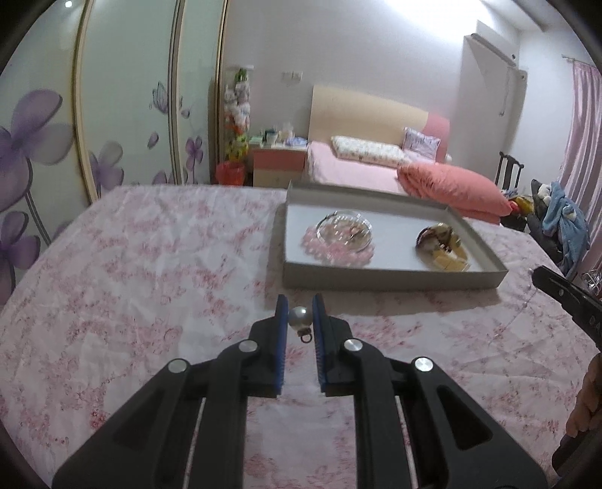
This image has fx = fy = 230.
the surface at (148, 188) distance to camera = 40.1 cm
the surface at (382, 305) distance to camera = 22.6 cm
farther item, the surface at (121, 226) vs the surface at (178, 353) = The surface at (121, 226)
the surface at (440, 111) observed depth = 181.3 cm
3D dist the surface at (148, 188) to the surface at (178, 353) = 39.0 cm
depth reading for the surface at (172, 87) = 100.3 cm
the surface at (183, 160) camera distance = 139.4 cm
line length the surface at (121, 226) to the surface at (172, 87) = 127.7 cm
